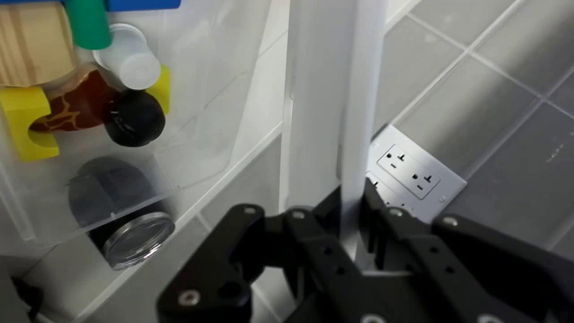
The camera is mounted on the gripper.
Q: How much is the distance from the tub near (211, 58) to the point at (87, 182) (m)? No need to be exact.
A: 0.21m
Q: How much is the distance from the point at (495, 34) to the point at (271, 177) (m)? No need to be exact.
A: 0.32m
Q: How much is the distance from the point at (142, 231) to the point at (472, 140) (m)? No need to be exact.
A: 0.38m
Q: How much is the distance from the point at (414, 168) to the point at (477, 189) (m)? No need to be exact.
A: 0.07m
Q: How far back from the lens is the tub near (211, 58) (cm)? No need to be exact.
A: 40cm
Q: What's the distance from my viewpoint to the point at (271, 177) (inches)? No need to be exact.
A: 16in
